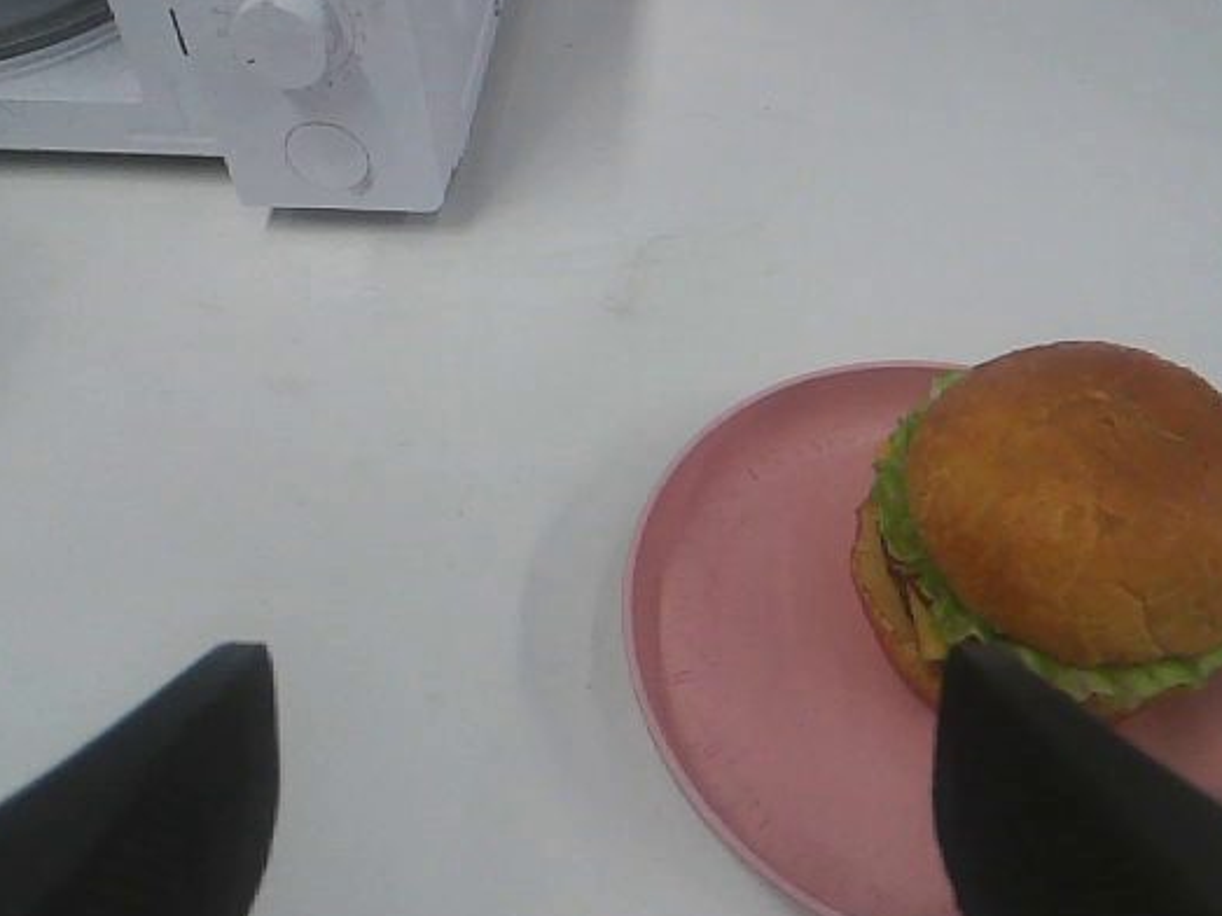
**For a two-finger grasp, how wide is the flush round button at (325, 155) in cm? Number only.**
3.6

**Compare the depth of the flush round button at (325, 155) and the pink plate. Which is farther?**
flush round button

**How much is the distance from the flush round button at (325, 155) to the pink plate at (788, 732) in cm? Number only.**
30.7

